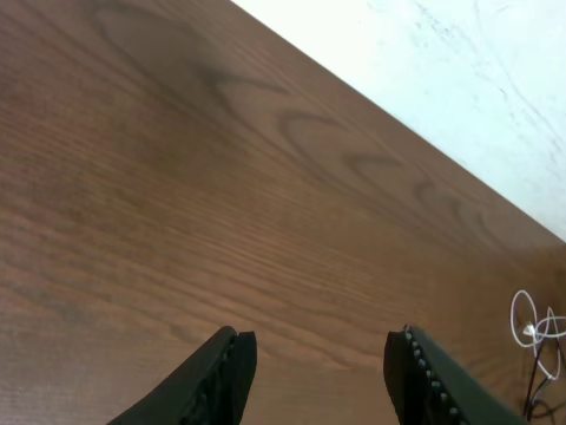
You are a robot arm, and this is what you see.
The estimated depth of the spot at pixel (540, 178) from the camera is 61.4 centimeters.
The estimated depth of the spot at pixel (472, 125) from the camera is 53.0 centimeters.
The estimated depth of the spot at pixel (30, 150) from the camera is 30.1 centimeters.
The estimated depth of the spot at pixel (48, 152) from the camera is 30.8 centimeters.
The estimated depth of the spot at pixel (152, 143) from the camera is 35.2 centimeters.
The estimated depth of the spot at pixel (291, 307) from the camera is 39.9 centimeters.
